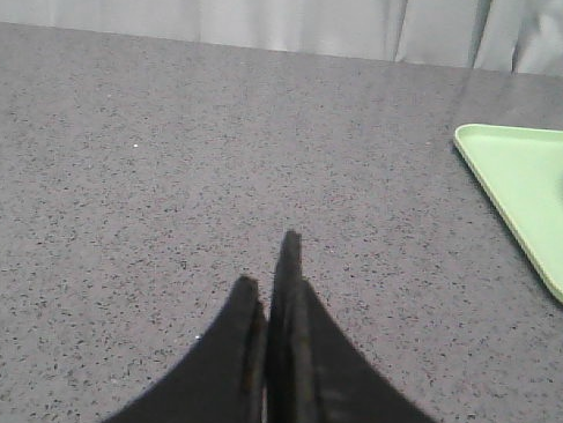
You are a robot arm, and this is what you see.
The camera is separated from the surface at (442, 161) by 0.54 m.
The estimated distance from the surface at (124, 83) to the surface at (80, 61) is 0.07 m.
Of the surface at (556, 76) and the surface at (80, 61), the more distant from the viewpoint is the surface at (556, 76).
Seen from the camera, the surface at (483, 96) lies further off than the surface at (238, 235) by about 0.28 m.
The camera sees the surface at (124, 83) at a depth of 0.60 m.
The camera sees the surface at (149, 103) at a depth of 0.56 m.
